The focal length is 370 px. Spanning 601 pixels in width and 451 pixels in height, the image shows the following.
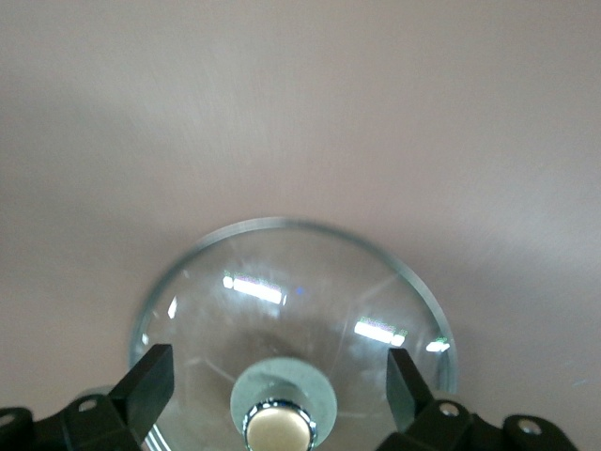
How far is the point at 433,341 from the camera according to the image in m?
0.264

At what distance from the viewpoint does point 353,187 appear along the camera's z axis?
0.254 m

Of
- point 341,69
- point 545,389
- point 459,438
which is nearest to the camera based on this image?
point 459,438

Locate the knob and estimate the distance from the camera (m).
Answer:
(278, 427), 0.215 m

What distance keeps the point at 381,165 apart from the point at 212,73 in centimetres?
13.2

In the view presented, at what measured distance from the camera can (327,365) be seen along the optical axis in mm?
271

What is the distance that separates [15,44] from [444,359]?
1.241 feet

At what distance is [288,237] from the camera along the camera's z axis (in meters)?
0.260

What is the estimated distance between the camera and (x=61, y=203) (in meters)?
0.266

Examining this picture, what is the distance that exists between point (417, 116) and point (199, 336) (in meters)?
0.223

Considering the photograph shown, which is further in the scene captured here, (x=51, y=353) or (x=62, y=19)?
(x=51, y=353)

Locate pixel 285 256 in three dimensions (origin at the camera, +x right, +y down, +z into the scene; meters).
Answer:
(-0.013, 0.019, 0.262)

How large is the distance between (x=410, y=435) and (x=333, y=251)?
175mm

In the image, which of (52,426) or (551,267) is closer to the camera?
(52,426)

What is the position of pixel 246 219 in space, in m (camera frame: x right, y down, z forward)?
(-0.041, -0.007, 0.261)

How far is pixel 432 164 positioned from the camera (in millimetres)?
250

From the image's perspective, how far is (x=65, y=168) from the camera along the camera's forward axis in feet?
0.862

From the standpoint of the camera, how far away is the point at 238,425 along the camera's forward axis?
0.235 metres
